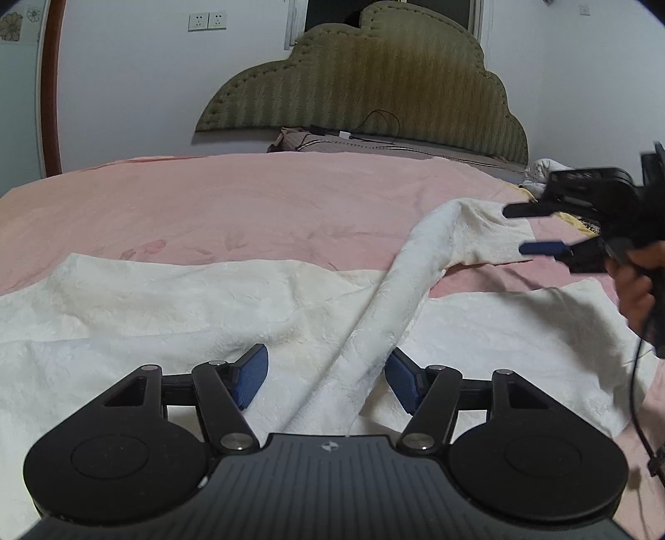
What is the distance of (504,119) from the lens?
5.115 ft

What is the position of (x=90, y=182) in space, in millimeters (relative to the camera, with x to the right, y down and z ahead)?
(-427, -173, 412)

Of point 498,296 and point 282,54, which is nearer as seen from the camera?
point 498,296

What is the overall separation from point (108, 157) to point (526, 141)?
8.248ft

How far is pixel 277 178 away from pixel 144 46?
3.830 ft

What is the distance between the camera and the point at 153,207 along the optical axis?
354 mm

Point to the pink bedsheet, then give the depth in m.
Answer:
[249,200], 0.405 m

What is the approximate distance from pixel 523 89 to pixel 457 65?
62.3cm

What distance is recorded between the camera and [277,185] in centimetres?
46.4

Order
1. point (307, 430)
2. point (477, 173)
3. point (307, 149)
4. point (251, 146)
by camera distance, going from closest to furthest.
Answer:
point (307, 430)
point (477, 173)
point (307, 149)
point (251, 146)

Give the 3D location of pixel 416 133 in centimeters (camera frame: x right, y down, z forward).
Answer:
(46.8, -78.3, 147.6)

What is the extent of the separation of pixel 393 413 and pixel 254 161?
560mm

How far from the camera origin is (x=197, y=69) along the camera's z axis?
1.025 metres

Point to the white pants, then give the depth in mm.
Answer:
[216,308], 186 mm

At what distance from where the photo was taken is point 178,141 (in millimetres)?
1173

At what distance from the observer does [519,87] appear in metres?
1.463

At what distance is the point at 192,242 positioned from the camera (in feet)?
0.978

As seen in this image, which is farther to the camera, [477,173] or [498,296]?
[477,173]

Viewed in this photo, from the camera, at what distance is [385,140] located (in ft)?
4.494

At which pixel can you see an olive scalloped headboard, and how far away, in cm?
(374, 75), 124.1 cm
